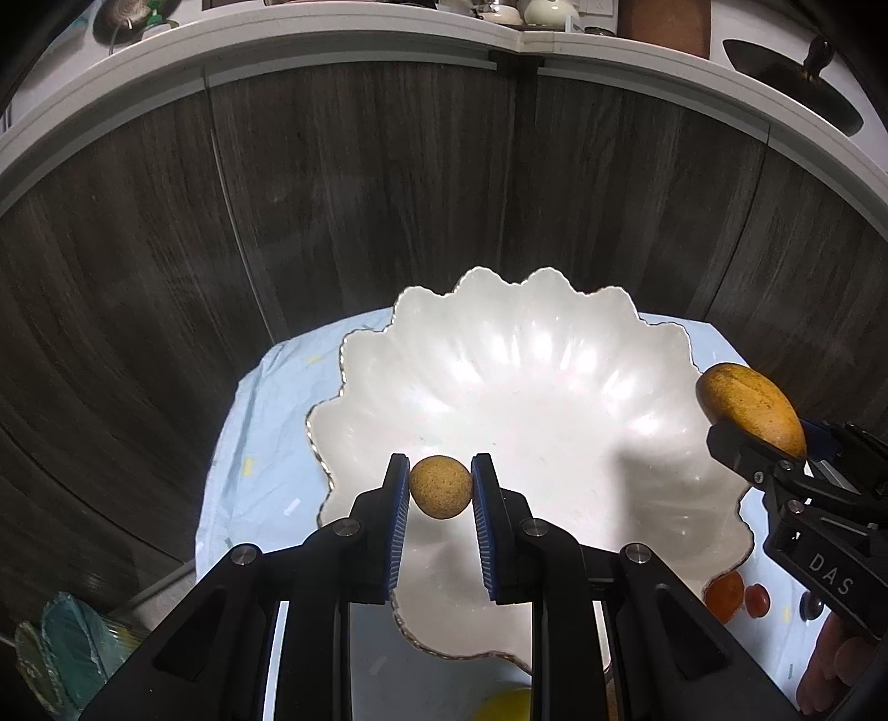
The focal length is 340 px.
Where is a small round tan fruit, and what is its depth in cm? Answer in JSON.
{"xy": [439, 479], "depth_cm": 10.5}
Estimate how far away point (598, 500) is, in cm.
20.2
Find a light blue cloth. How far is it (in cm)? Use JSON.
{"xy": [266, 484], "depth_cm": 20.6}
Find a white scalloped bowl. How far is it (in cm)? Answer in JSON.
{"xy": [553, 379], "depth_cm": 27.2}
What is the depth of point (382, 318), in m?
0.331
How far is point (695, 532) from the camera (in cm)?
15.5
